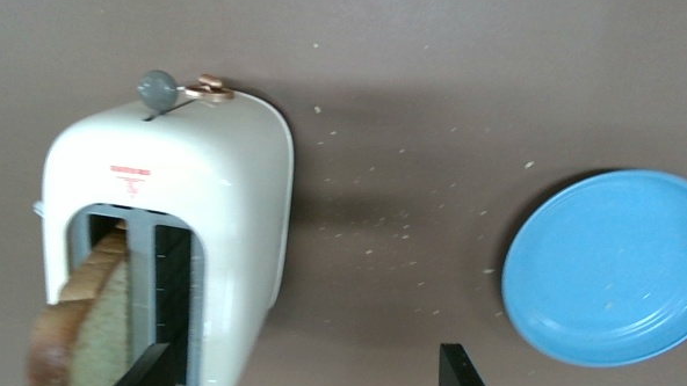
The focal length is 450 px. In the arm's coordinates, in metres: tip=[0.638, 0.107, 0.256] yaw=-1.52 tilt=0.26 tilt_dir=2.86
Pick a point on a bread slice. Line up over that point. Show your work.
Bread slice: at (79, 347)
Spot straight below the gripper: (349, 156)
Error right in the image ~ -0.129 m
Error up in the image ~ -0.042 m
Image right, in the arm's axes = (cos(yaw), sin(yaw)) = (cos(-1.52), sin(-1.52)) = (0.051, -0.999)
Image up, in the arm's axes = (-sin(yaw), cos(yaw)) = (0.999, 0.051)
Move = error right * image right + error up * image up = -0.129 * (0.051, -0.999) + (-0.042) * (0.999, 0.051) = (-0.049, 0.127) m
New position = tip + move = (0.638, 0.107) + (-0.049, 0.127) = (0.589, 0.234) m
Distance to move = sqrt((-0.049)**2 + 0.127**2) = 0.136 m
Already lined up (within 0.02 m)? 0.136 >= 0.02, so no
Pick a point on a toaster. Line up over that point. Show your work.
Toaster: at (192, 173)
Spot straight below the gripper: (349, 156)
Error right in the image ~ -0.080 m
Error up in the image ~ 0.035 m (measured parallel to the ground, though from here the point appears below the landing spot)
Image right, in the arm's axes = (cos(yaw), sin(yaw)) = (cos(-1.52), sin(-1.52)) = (0.051, -0.999)
Image up, in the arm's axes = (-sin(yaw), cos(yaw)) = (0.999, 0.051)
Move = error right * image right + error up * image up = -0.080 * (0.051, -0.999) + 0.035 * (0.999, 0.051) = (0.031, 0.082) m
New position = tip + move = (0.638, 0.107) + (0.031, 0.082) = (0.669, 0.189) m
Distance to move = sqrt(0.031**2 + 0.082**2) = 0.088 m
Already lined up (within 0.02 m)? 0.088 >= 0.02, so no
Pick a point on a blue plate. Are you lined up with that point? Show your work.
Blue plate: at (605, 266)
Spot straight below the gripper: (349, 156)
Error right in the image ~ 0.241 m
Error up in the image ~ -0.104 m
Image right, in the arm's axes = (cos(yaw), sin(yaw)) = (cos(-1.52), sin(-1.52)) = (0.051, -0.999)
Image up, in the arm's axes = (-sin(yaw), cos(yaw)) = (0.999, 0.051)
Move = error right * image right + error up * image up = 0.241 * (0.051, -0.999) + (-0.104) * (0.999, 0.051) = (-0.092, -0.246) m
New position = tip + move = (0.638, 0.107) + (-0.092, -0.246) = (0.546, -0.139) m
Distance to move = sqrt((-0.092)**2 + (-0.246)**2) = 0.263 m
Lined up (within 0.02 m)? 0.263 >= 0.02, so no
